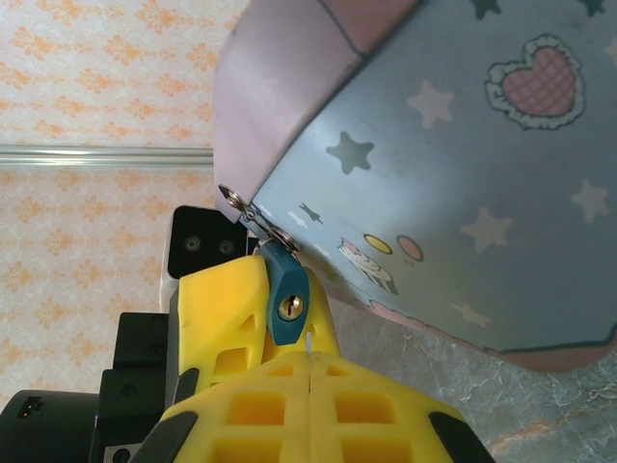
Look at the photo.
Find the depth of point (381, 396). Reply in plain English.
Depth: 2.8 inches.
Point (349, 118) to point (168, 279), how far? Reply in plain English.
About 6.3 inches, straight-line.
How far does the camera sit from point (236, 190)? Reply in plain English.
Point (236, 190) sits about 4.5 inches away.
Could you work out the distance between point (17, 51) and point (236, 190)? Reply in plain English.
The distance is about 26.6 inches.
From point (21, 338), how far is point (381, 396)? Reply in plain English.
Roughly 32.8 inches in a straight line.
